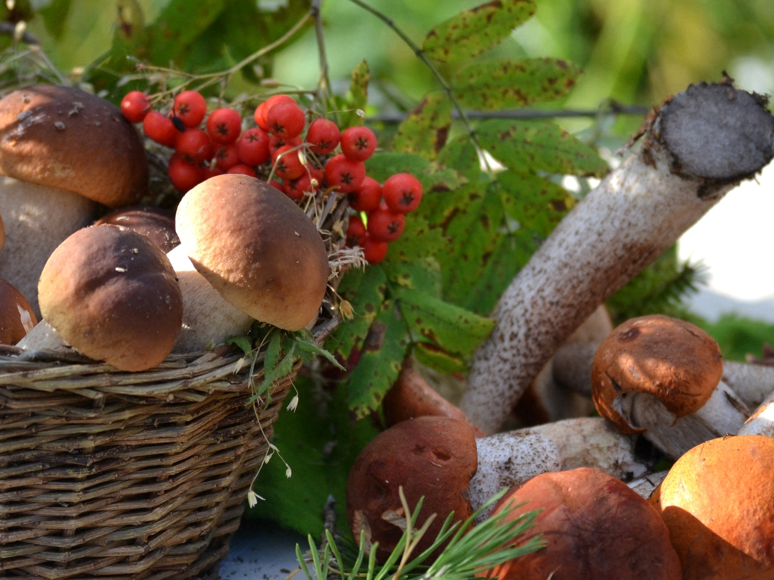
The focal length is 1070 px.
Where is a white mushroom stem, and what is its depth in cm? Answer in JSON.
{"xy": [550, 455], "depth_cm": 41.2}
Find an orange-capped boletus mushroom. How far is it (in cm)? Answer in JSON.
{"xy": [54, 172], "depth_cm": 41.4}
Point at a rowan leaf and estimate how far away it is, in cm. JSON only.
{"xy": [539, 148], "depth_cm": 49.3}
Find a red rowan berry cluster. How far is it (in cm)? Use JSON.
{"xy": [282, 159], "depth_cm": 41.4}
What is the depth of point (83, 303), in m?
0.330
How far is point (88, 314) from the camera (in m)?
0.329
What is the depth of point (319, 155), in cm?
43.4
